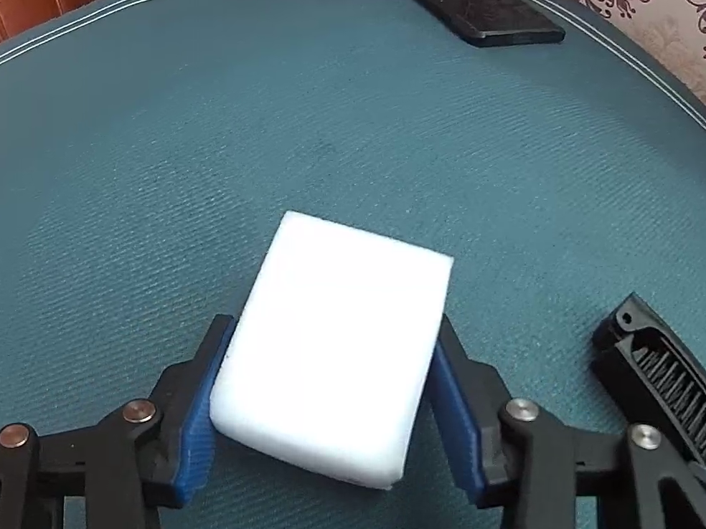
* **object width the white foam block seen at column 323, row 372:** 44 mm
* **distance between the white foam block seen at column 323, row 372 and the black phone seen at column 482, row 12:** 249 mm
